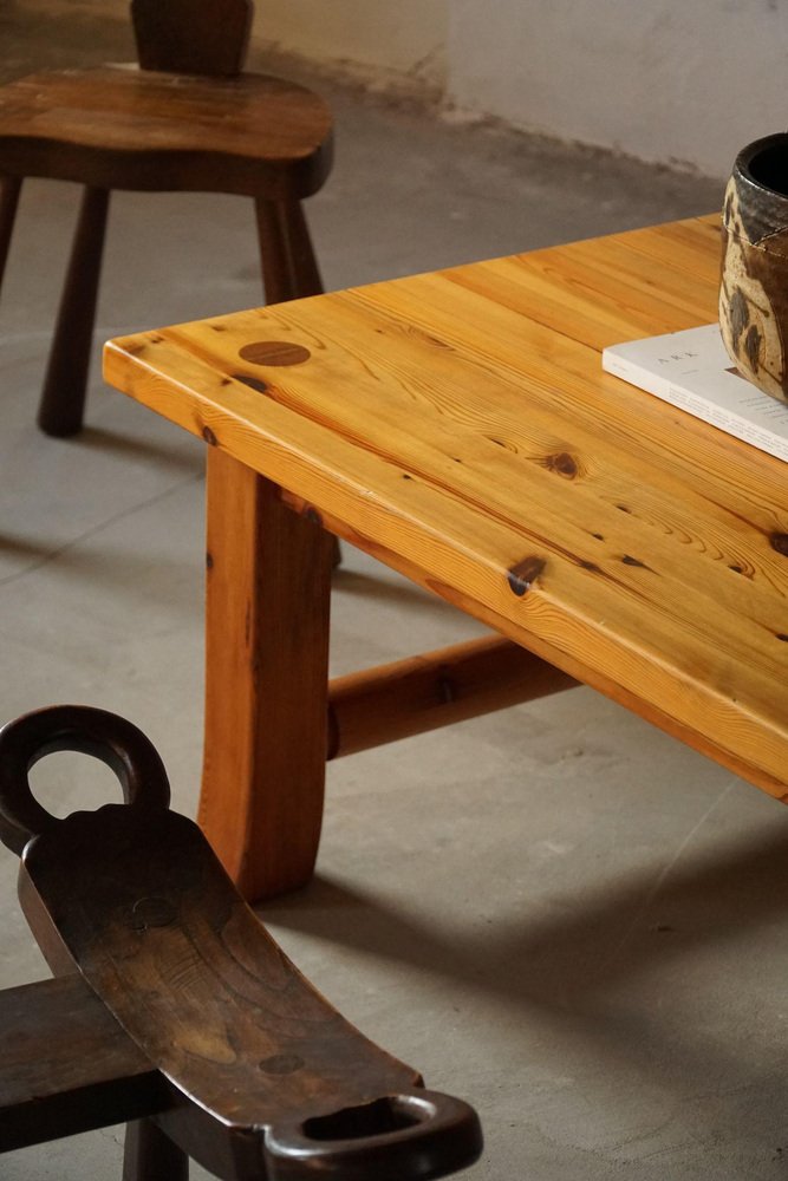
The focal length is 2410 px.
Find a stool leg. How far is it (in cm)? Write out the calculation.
Location: (76, 323)
Edges: (57, 434), (97, 190)
Span in pixels = √((97 - 57)² + (434 - 190)²) = 247 px
Actual span ≈ 29.0 cm
Depth = focal length × actual span / span in pixels = 2410 × 29.0 / 247 = 283.0 cm
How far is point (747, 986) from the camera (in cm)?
205.1
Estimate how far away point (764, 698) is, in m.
1.562
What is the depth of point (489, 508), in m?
1.718
